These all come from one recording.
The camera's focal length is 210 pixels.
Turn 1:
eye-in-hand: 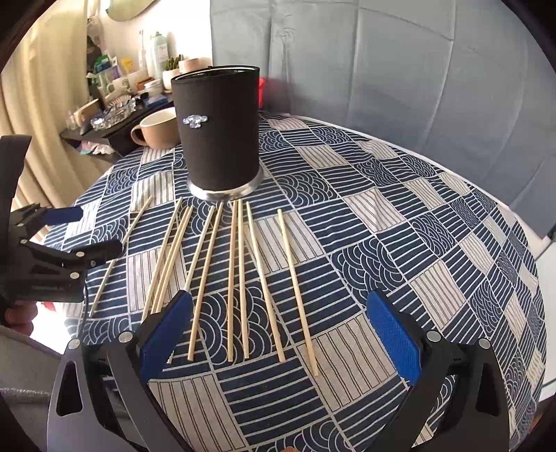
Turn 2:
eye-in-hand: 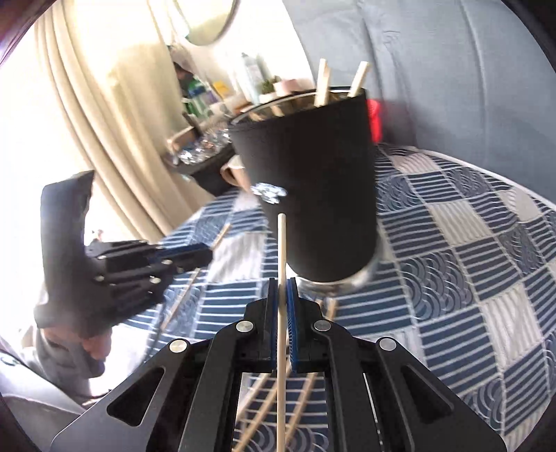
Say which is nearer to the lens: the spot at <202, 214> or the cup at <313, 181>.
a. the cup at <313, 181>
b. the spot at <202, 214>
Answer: a. the cup at <313, 181>
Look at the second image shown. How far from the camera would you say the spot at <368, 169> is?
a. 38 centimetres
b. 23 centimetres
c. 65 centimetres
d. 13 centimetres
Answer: d. 13 centimetres
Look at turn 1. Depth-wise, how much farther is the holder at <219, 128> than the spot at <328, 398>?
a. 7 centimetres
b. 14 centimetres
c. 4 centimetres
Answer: a. 7 centimetres
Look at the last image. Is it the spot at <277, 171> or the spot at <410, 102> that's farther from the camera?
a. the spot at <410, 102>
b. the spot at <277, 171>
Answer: a. the spot at <410, 102>
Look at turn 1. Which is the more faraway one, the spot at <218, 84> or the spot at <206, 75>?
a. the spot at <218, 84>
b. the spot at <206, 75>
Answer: b. the spot at <206, 75>
